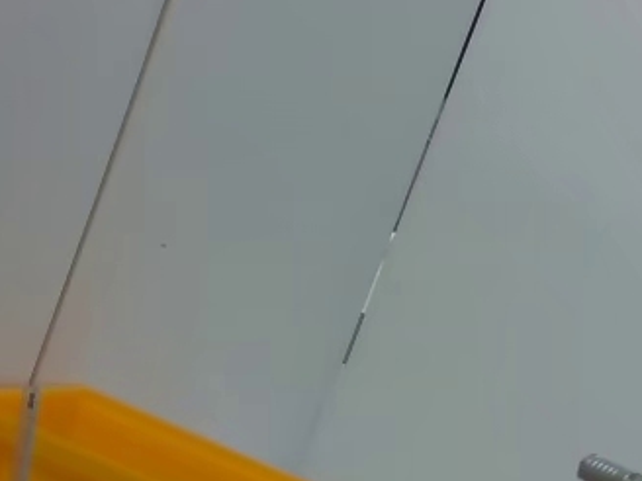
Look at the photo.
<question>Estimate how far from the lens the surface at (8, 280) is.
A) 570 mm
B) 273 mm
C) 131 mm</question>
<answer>A)</answer>
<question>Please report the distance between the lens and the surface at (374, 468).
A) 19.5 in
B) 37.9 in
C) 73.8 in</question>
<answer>B)</answer>
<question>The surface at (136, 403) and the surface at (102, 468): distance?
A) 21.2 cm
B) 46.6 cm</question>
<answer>A)</answer>
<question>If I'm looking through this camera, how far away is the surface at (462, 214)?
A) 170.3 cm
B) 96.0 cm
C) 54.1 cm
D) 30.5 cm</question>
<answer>B)</answer>
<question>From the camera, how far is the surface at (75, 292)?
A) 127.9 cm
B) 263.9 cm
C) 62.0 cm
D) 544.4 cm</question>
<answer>C)</answer>
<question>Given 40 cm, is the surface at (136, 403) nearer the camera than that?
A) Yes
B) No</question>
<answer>B)</answer>
